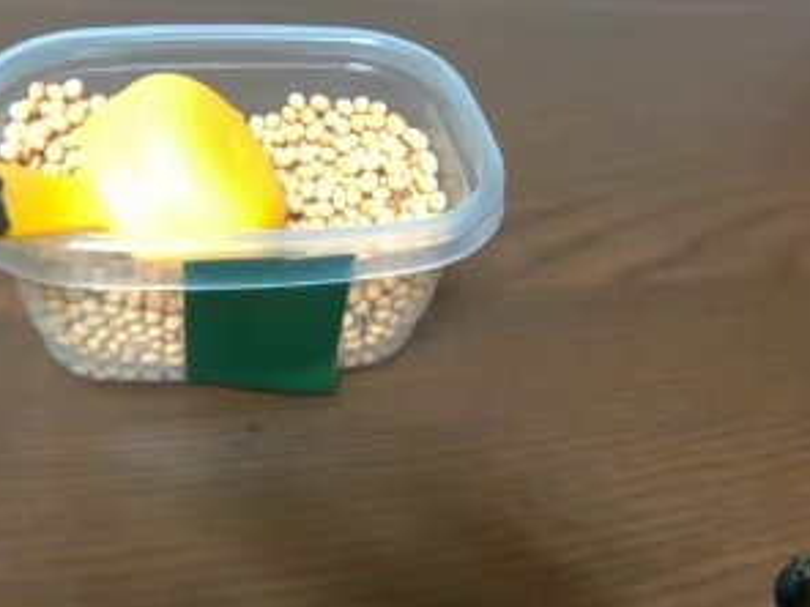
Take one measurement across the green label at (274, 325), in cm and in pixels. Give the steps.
Actual size ~ 4.5 cm
Endpoints: (187, 325), (340, 325)
Apparent size = 340 - 187 = 153 px
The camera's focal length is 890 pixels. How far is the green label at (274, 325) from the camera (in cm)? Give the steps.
Depth = focal length * actual size / apparent size = 890 * 4.5 / 153 = 26.2 cm
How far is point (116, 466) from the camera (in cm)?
26.9
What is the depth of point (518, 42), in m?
0.471
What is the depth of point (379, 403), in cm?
29.4
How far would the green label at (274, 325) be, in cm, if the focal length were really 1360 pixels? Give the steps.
Depth = focal length * actual size / apparent size = 1360 * 4.5 / 153 = 40.0 cm
